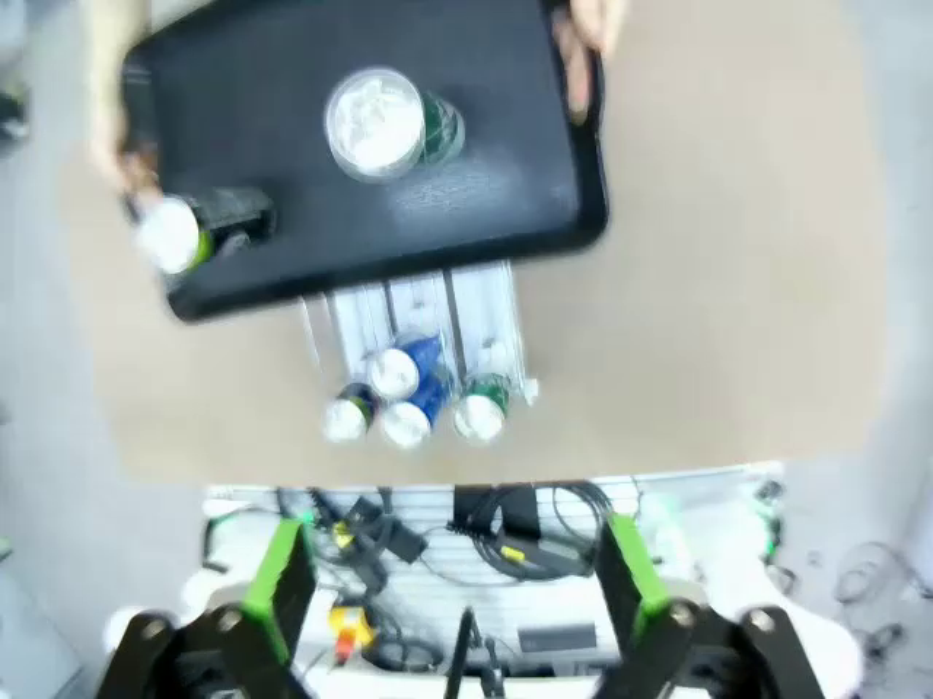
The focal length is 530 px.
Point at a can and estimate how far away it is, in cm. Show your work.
Position in the image: (400, 367)
Edges: (391, 347), (421, 377)
Span in the image = √((421 - 391)² + (377 - 347)²) = 42 px
Actual span ≈ 4.0 cm
Depth = focal length · actual span / span in the image = 530 · 4.0 / 42 = 50.5 cm
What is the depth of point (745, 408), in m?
0.593
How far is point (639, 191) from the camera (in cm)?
53.9
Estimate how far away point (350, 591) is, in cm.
93.3
